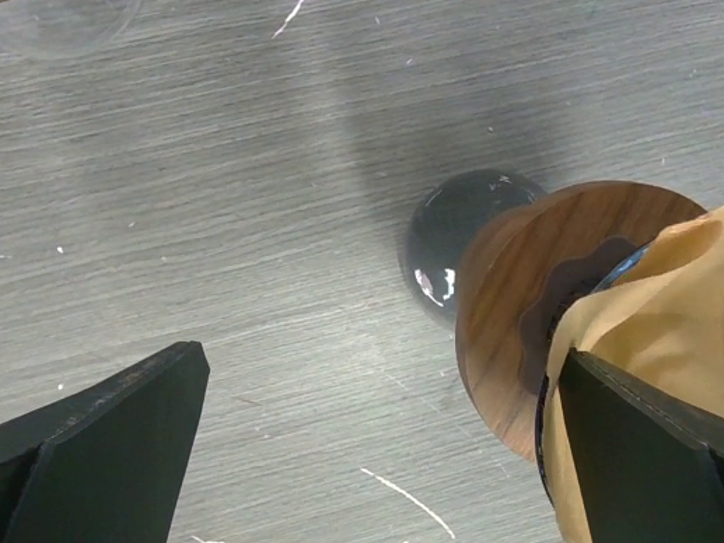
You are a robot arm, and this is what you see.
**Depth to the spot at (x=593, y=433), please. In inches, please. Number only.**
4.8

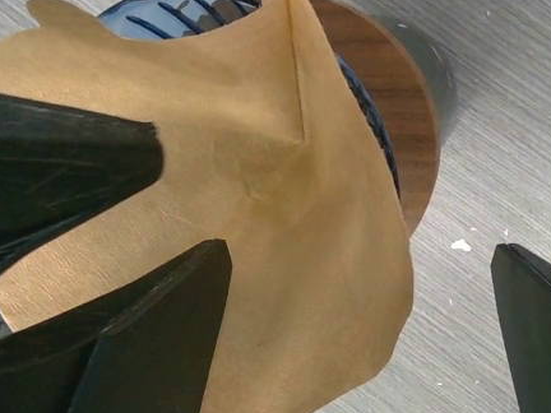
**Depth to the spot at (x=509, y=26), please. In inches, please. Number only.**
10.5

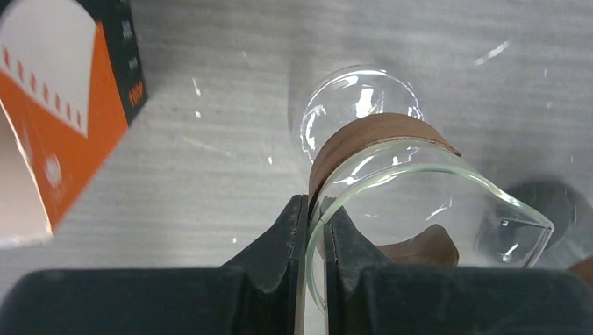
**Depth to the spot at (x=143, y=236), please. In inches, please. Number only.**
11.2

